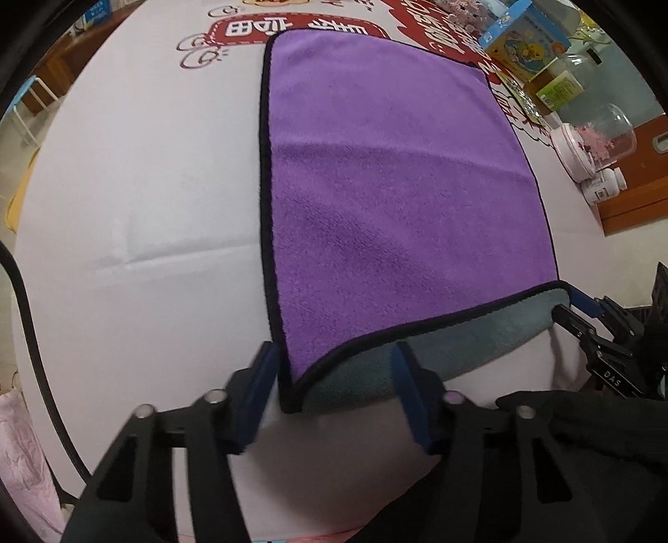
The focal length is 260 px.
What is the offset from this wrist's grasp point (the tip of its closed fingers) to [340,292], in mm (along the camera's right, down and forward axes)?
(4, -29, 14)

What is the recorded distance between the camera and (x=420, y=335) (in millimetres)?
142

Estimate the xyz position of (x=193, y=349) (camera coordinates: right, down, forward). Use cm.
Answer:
(-7.9, 3.8, 12.6)

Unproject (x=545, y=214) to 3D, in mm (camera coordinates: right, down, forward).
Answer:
(242, -78, 210)

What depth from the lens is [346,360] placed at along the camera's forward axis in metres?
0.125

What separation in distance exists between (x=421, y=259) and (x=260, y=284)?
0.331 ft

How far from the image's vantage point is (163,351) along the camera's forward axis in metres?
0.121

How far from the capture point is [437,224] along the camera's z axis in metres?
0.167

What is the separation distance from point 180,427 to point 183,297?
0.082 m

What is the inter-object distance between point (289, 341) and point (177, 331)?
0.217ft

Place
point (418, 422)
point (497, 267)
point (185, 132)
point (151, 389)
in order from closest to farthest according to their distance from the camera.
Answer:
1. point (418, 422)
2. point (151, 389)
3. point (185, 132)
4. point (497, 267)

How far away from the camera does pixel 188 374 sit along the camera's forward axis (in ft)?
0.405

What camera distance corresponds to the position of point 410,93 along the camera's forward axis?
18.0cm

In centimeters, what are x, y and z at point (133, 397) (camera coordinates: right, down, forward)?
(-12.4, 7.1, 11.1)

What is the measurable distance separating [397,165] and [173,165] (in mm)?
154

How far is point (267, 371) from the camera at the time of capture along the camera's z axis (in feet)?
0.330

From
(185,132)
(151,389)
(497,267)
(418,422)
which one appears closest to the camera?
(418,422)

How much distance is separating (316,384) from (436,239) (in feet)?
0.398

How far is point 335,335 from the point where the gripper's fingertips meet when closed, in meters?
0.012

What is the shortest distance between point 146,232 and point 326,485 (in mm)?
199

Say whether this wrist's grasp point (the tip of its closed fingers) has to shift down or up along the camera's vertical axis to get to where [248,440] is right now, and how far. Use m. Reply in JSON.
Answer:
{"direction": "down", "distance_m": 0.018}

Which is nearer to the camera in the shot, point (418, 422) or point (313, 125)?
point (418, 422)

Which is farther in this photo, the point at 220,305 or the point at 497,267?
the point at 497,267

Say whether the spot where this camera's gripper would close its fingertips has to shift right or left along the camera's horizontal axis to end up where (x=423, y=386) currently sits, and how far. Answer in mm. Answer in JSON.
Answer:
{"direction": "right", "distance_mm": 33}

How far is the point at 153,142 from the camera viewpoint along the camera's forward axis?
0.130m

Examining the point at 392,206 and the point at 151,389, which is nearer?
the point at 151,389

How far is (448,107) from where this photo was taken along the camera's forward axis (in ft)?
0.626
